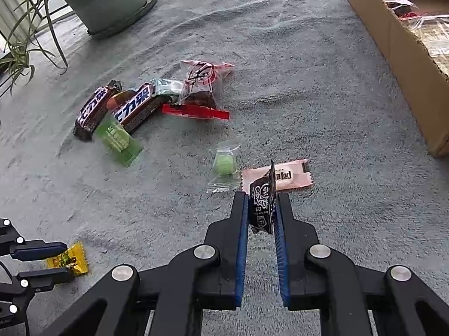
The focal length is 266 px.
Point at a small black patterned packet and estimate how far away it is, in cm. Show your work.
Pixel: (264, 202)
Edges: (249, 197), (275, 198)
Size in the image = sqrt((275 - 249)^2 + (198 - 197)^2) = 26 px
True size: about 1.1 cm
Depth = focal length * true size / size in the image = 266 * 1.1 / 26 = 11.3 cm
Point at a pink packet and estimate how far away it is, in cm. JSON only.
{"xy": [291, 178], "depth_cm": 18.2}
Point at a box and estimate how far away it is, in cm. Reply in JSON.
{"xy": [394, 34], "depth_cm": 18.5}
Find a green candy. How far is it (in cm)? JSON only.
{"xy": [224, 165], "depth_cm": 19.1}
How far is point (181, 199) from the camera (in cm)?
19.3
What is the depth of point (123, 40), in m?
0.359
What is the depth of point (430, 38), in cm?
18.1
